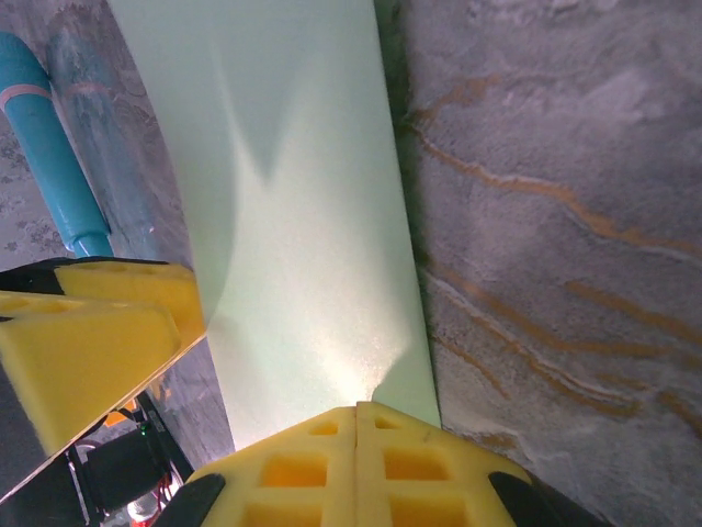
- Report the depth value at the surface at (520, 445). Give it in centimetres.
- 6 cm
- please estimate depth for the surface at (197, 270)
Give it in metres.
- 0.15 m
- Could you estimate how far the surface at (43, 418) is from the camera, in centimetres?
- 10 cm
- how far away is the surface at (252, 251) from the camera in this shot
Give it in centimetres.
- 11 cm
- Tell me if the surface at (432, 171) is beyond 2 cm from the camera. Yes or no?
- yes
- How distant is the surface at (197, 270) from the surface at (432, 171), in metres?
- 0.11 m
